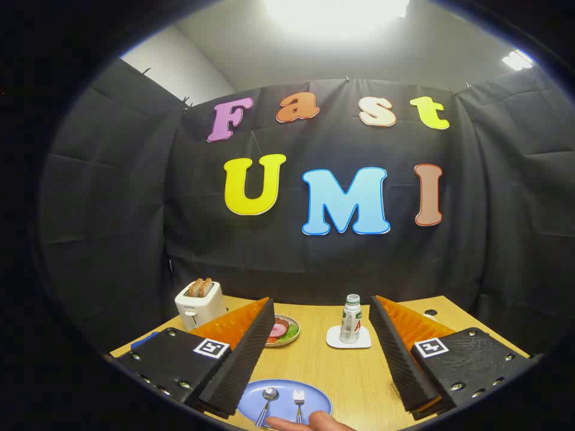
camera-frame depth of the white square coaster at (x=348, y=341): 461 mm
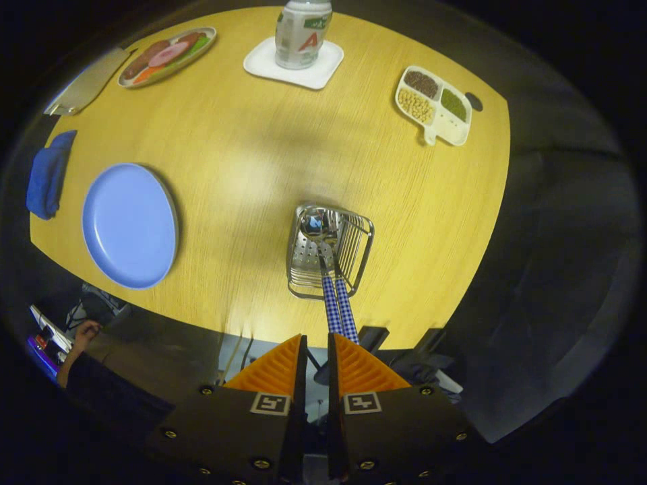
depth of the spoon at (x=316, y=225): 298 mm
